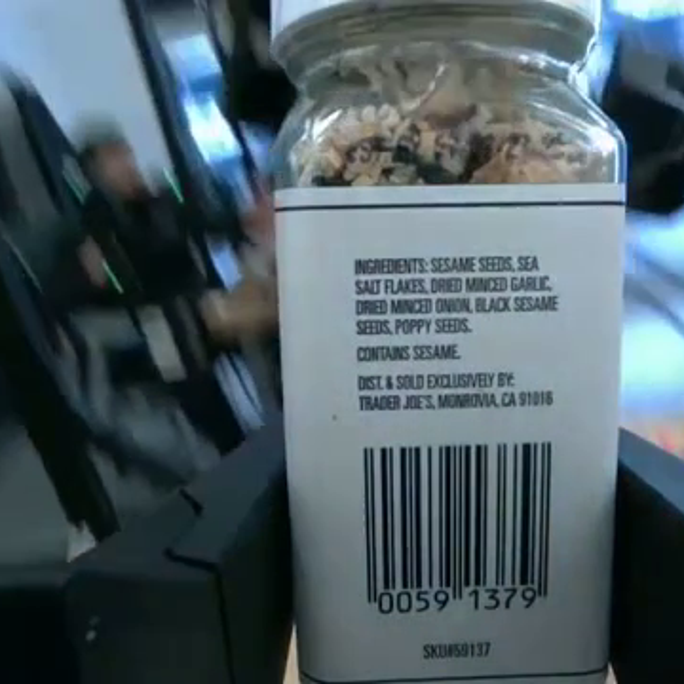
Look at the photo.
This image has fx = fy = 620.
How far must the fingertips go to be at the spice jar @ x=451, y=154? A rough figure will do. ~5 centimetres
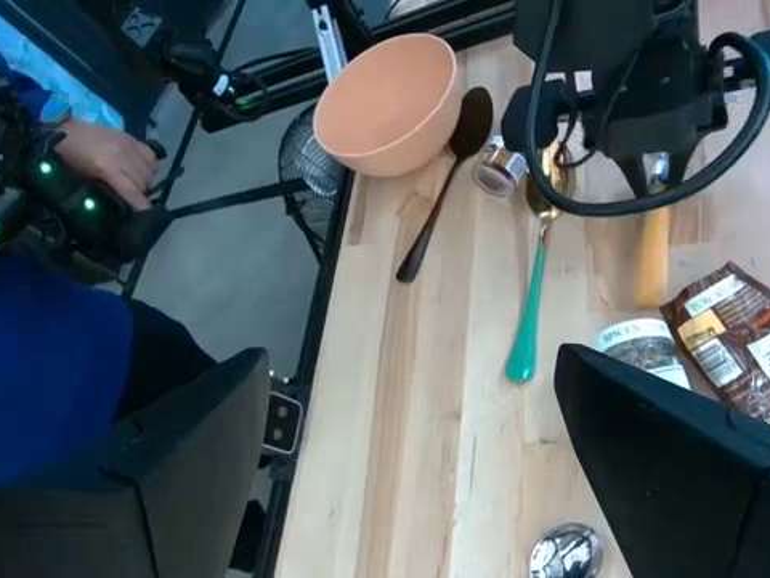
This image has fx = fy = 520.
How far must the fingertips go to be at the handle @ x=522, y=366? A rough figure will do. ~29 centimetres
